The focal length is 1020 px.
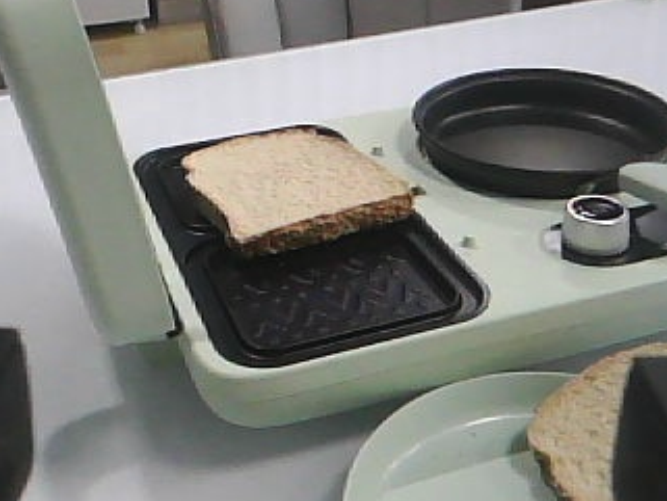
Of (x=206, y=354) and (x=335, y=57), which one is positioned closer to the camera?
(x=206, y=354)

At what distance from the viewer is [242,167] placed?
0.596 meters

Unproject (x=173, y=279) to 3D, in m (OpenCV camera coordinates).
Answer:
(-0.080, 0.014, 0.511)

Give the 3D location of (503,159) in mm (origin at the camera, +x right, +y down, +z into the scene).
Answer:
(106, -57, 631)

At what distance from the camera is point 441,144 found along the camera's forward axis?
1.964 feet

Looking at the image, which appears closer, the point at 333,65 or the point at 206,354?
the point at 206,354

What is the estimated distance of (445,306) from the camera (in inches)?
19.41

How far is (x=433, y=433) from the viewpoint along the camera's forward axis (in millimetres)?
486

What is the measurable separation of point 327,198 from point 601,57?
497 mm

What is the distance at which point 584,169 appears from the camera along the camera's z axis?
618 mm

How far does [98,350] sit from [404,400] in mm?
171

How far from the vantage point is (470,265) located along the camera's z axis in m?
0.519

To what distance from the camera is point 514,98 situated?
2.299ft

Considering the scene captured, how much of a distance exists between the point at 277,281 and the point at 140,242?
13.7 centimetres

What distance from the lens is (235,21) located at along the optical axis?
4.388 ft

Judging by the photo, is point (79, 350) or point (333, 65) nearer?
point (79, 350)

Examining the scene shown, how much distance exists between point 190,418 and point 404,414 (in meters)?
0.109

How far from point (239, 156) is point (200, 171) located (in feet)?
0.095

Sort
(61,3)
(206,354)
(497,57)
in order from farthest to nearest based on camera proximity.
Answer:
1. (497,57)
2. (206,354)
3. (61,3)

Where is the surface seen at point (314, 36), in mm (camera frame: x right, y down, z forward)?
(-27, -313, 1472)

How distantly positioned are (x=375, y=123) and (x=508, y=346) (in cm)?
23.3

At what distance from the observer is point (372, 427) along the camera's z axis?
0.504 m

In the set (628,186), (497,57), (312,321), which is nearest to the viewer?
(312,321)
